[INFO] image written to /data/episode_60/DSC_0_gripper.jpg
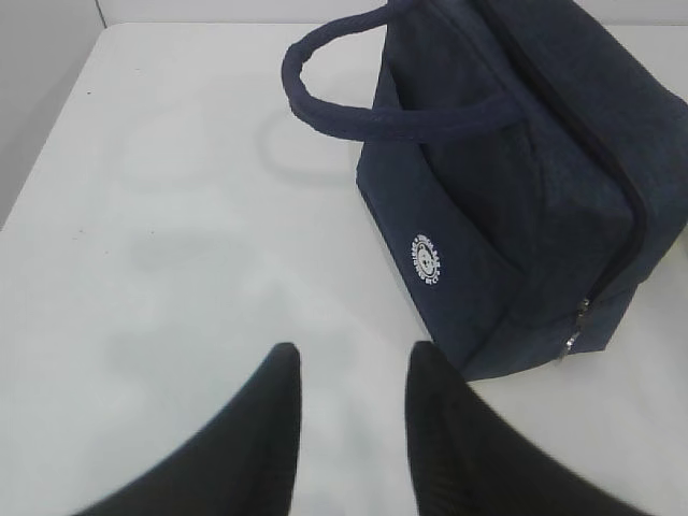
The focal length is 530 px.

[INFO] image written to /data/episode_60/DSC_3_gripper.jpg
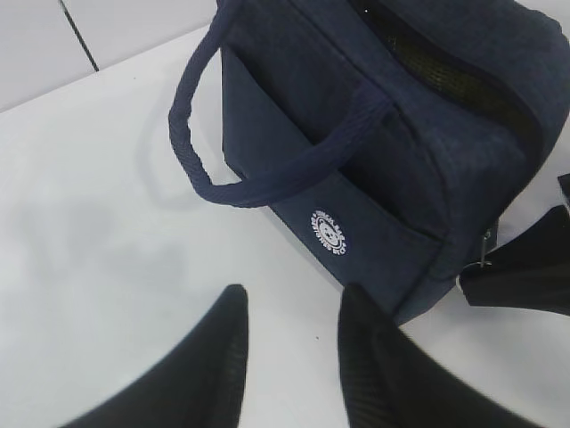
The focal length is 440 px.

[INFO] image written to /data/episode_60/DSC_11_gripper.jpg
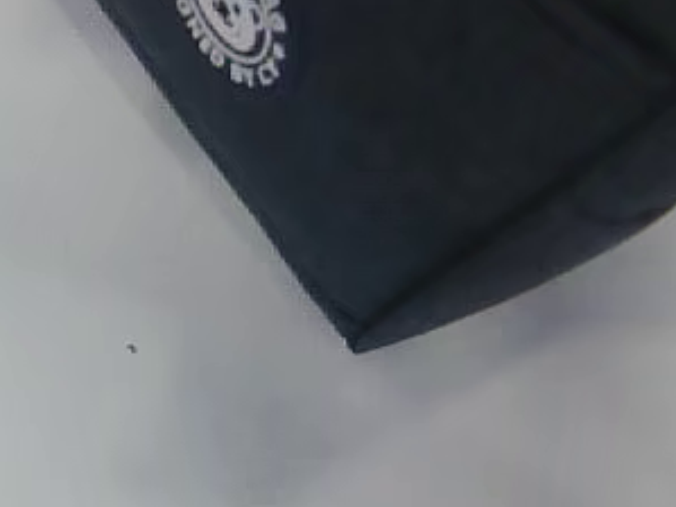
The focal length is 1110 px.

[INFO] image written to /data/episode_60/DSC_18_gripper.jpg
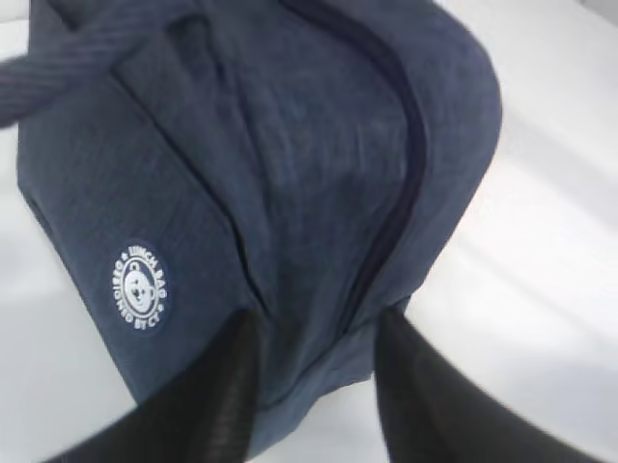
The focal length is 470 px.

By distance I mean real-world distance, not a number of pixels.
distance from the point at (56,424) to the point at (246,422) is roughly 157 mm
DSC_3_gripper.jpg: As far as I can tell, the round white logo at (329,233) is 282 mm from the camera.
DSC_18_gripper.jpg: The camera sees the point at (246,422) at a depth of 100 mm.
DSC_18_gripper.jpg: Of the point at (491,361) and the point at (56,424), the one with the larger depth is the point at (491,361).
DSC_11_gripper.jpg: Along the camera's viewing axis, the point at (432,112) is 173 mm out.
